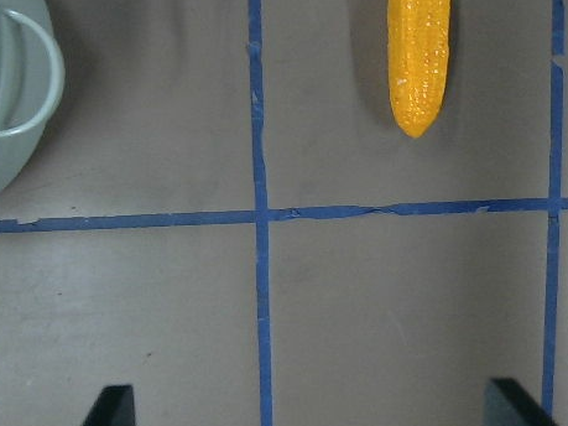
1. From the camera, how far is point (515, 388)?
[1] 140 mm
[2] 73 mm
1
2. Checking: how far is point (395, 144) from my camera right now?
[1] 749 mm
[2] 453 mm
2
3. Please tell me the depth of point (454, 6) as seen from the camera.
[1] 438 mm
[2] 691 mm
1
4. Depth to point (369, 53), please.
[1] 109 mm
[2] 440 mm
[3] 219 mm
2
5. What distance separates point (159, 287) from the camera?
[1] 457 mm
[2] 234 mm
1
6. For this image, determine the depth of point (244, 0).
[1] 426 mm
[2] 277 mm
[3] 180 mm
1
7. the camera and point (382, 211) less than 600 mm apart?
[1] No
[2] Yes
2
